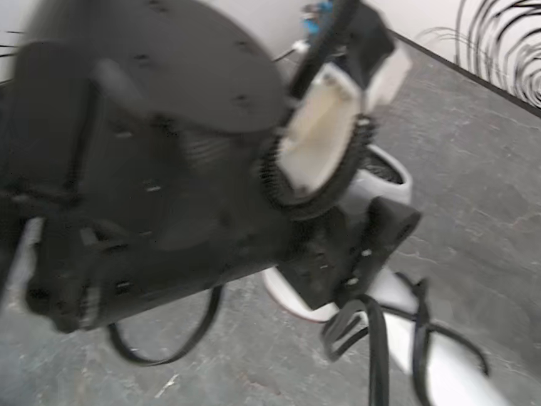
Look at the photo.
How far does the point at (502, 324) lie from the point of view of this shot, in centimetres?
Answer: It's about 38.0 cm away.
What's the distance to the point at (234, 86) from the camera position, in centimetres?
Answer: The camera is 13.6 cm from the point at (234, 86).
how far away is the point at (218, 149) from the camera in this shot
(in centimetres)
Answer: Looks like 12.9 cm.
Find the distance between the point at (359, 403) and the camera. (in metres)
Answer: 0.388 m, roughly.
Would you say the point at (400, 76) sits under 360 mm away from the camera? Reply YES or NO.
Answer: YES
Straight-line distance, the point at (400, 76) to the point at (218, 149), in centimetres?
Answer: Estimated: 13.1 cm.
